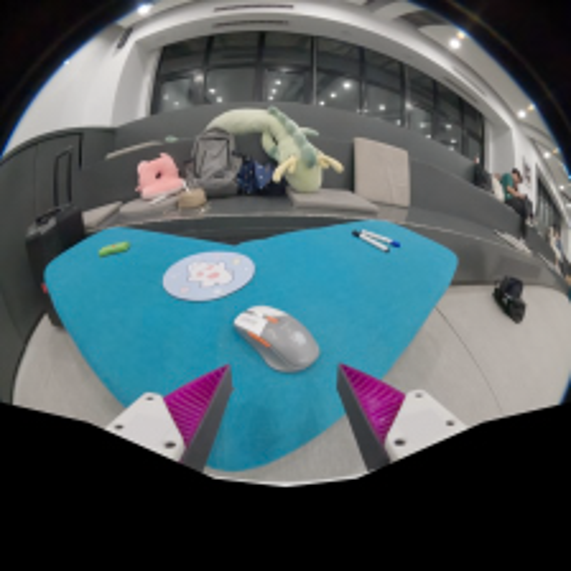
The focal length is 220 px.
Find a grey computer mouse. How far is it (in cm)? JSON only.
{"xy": [281, 342], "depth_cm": 26.2}
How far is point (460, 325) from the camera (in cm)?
95.3
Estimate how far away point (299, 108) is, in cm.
147.2
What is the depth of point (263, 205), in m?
1.05
